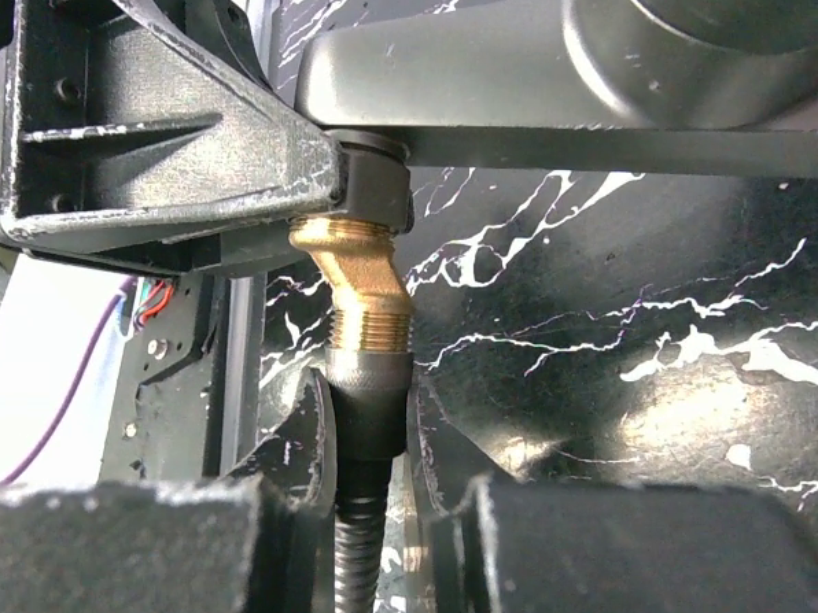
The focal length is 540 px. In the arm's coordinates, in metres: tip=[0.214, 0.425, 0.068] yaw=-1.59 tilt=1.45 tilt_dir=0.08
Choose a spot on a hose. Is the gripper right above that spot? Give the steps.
Hose: at (356, 579)
Spot straight below the gripper: (479, 428)
Error right in the image ≈ -0.004 m
Error up in the image ≈ -0.050 m
Image right, in the arm's axes = (cos(yaw), sin(yaw)) = (cos(-1.59), sin(-1.59)) = (-0.019, -1.000)
Image up, in the arm's axes = (-sin(yaw), cos(yaw)) = (1.000, -0.019)
Move = error right * image right + error up * image up = -0.004 * (-0.019, -1.000) + (-0.050) * (1.000, -0.019) = (-0.050, 0.005) m
Target = tip + move = (0.214, 0.425) + (-0.050, 0.005) = (0.164, 0.430) m
Length of the move = sqrt((-0.050)^2 + 0.005^2) = 0.050 m
Lined up (within 0.02 m)? 0.050 >= 0.02, so no
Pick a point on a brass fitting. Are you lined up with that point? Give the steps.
Brass fitting: at (358, 284)
Spot straight below the gripper: (479, 428)
Error right in the image ≈ 0.021 m (measured parallel to the ground, though from here the point appears left of the landing spot)
Error up in the image ≈ 0.007 m
Image right, in the arm's axes = (cos(yaw), sin(yaw)) = (cos(-1.59), sin(-1.59)) = (-0.019, -1.000)
Image up, in the arm's axes = (-sin(yaw), cos(yaw)) = (1.000, -0.019)
Move = error right * image right + error up * image up = 0.021 * (-0.019, -1.000) + 0.007 * (1.000, -0.019) = (0.007, -0.021) m
Target = tip + move = (0.214, 0.425) + (0.007, -0.021) = (0.221, 0.404) m
Length of the move = sqrt(0.007^2 + (-0.021)^2) = 0.022 m
Lined up (within 0.02 m)? 0.022 >= 0.02, so no
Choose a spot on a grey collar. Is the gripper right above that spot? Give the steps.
Grey collar: at (368, 387)
Spot straight below the gripper: (479, 428)
Error right in the image ≈ 0.015 m (measured parallel to the ground, though from here the point appears left of the landing spot)
Error up in the image ≈ -0.013 m (measured parallel to the ground, though from here the point appears above the landing spot)
Image right, in the arm's axes = (cos(yaw), sin(yaw)) = (cos(-1.59), sin(-1.59)) = (-0.019, -1.000)
Image up, in the arm's axes = (-sin(yaw), cos(yaw)) = (1.000, -0.019)
Move = error right * image right + error up * image up = 0.015 * (-0.019, -1.000) + (-0.013) * (1.000, -0.019) = (-0.013, -0.015) m
Target = tip + move = (0.214, 0.425) + (-0.013, -0.015) = (0.201, 0.410) m
Length of the move = sqrt((-0.013)^2 + (-0.015)^2) = 0.01985 m
Lined up (within 0.02 m)? 0.01985 < 0.02, so yes
